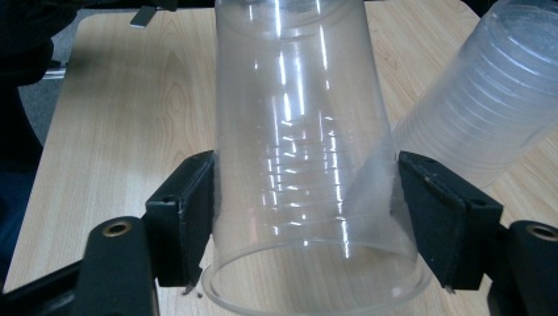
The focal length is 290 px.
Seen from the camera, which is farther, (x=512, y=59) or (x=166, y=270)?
(x=512, y=59)

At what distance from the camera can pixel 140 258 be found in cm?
5.5

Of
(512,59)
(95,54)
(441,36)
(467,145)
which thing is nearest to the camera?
(512,59)

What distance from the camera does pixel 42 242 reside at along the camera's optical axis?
225mm

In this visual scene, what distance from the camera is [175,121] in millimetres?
300

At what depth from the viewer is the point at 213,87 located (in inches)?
13.05

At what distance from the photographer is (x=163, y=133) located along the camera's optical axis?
29.1 cm

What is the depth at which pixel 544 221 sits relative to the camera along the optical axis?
26.8cm

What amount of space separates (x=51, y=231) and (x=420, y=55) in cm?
46.1

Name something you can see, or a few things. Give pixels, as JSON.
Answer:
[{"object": "single clear cup", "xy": [302, 131]}]

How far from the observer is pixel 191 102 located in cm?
31.7

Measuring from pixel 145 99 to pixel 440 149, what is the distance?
292 millimetres

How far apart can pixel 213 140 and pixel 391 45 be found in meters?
0.288

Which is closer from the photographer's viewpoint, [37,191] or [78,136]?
[37,191]

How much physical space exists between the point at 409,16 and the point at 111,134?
0.453 metres

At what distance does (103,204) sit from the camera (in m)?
0.245

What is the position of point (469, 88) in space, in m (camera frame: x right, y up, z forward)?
(0.081, 0.029, 0.120)

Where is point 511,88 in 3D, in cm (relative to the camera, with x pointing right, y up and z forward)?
(8.8, 2.6, 10.7)
